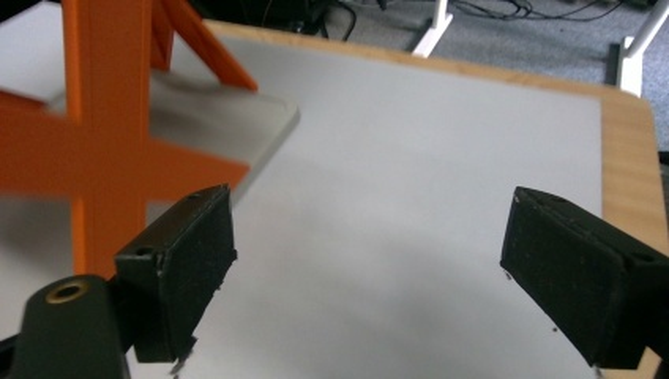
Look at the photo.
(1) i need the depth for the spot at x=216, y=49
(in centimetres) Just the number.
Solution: 28.7
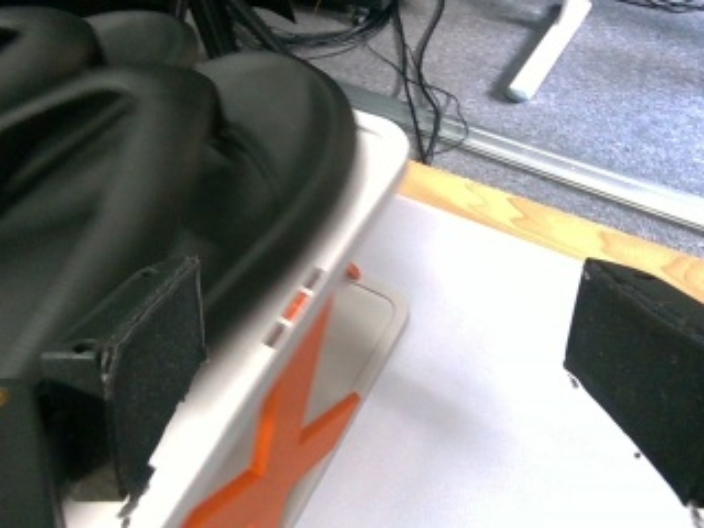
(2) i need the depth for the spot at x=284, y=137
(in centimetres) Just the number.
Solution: 19.0
